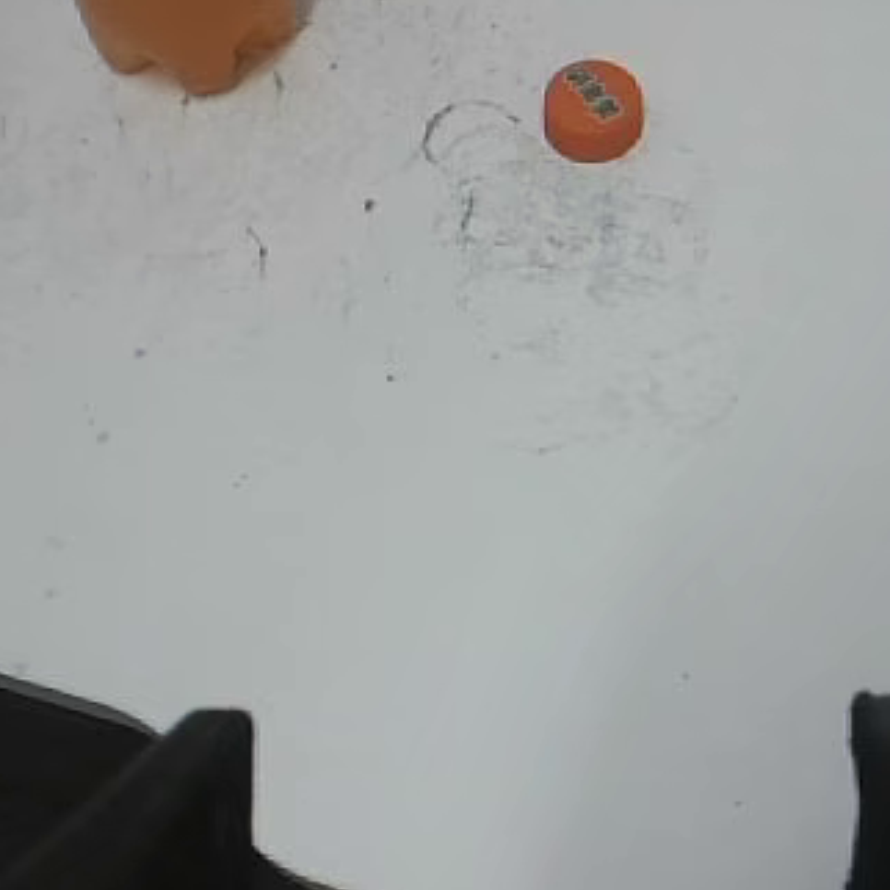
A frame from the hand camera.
**Question:** Do you know how wide the orange cap at [595, 111] is, in centimeters? Return JSON.
**Answer:** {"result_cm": 2.8}

**Question:** How far away does the orange cap at [595, 111] sit from the point where this was shot, in centimeters? Return JSON.
**Answer:** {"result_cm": 38.9}

